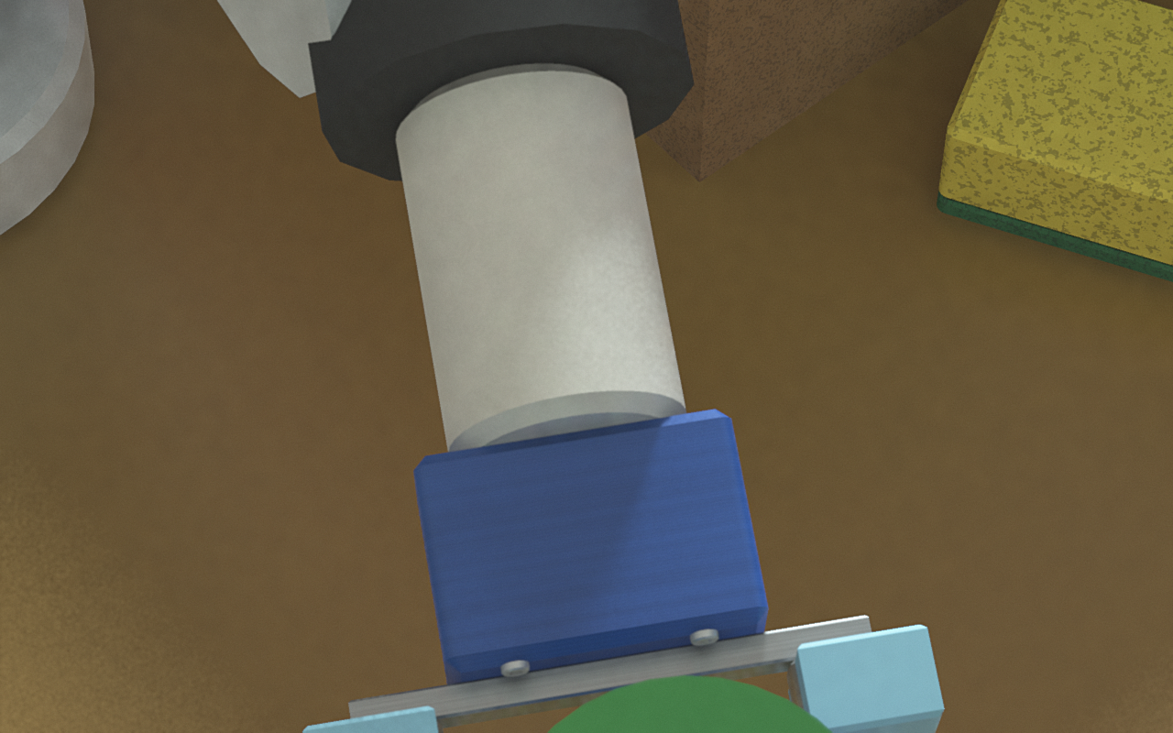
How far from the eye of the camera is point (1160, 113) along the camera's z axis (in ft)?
3.25

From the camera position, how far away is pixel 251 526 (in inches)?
37.59

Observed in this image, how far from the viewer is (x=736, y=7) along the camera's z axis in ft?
3.19

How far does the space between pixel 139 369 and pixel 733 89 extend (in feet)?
0.57

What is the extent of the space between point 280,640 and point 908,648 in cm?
30.9

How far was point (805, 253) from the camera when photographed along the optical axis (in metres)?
1.01

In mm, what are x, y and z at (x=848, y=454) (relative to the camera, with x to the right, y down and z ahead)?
(68, 23, 969)

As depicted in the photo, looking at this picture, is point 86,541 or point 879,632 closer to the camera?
point 879,632

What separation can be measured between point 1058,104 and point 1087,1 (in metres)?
0.04

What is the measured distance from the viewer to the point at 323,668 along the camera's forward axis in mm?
930

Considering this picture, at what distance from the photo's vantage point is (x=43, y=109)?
991 millimetres

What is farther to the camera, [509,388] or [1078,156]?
[1078,156]

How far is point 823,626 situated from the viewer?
0.67 metres

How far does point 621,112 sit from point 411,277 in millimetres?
310

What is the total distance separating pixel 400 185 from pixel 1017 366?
0.17m

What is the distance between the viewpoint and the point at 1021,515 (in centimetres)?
95.9

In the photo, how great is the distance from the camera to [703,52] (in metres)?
0.98

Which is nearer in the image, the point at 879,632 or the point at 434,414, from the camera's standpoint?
the point at 879,632

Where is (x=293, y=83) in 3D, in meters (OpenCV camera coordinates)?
(-0.057, -0.055, 0.730)

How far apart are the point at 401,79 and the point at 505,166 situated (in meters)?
0.03

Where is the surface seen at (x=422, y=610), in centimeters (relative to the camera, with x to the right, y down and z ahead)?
(-4.1, 6.1, 94.1)
